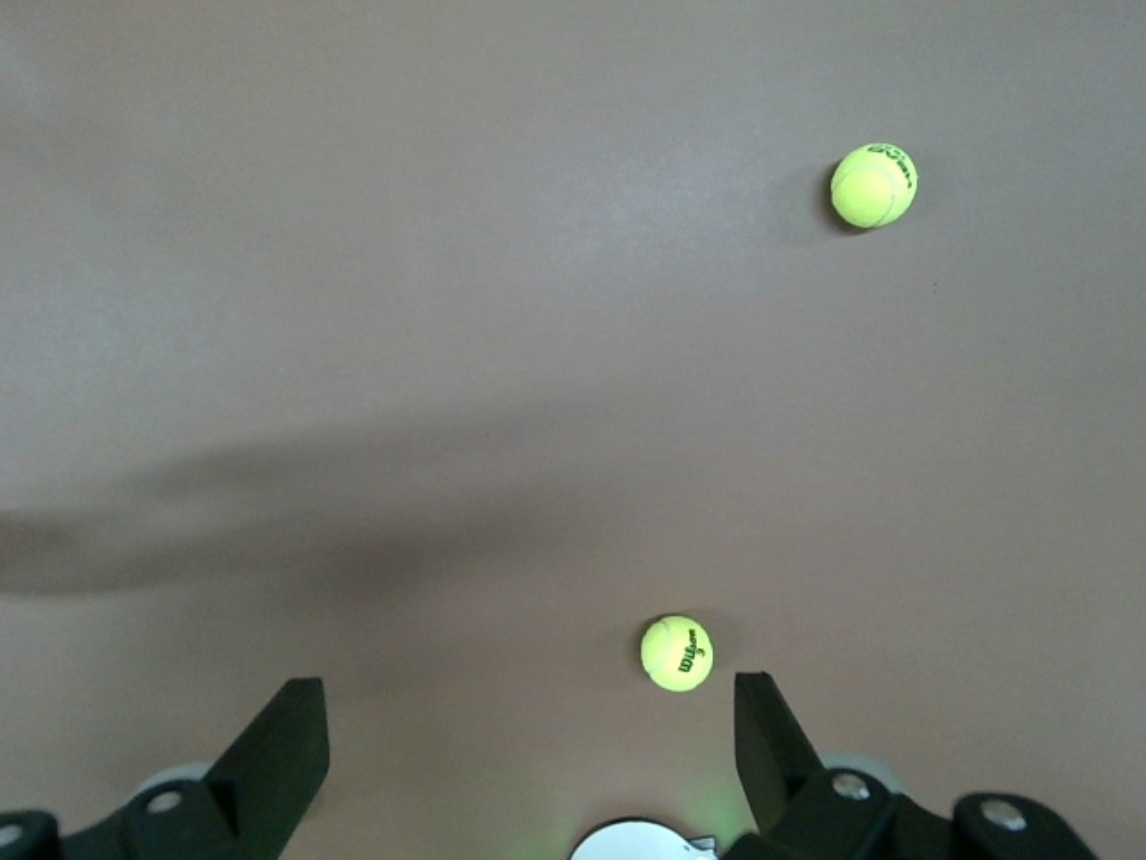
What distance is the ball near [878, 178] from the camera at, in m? 0.553 m from the camera.
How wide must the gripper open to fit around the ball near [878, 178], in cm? Just about 6.6 cm.
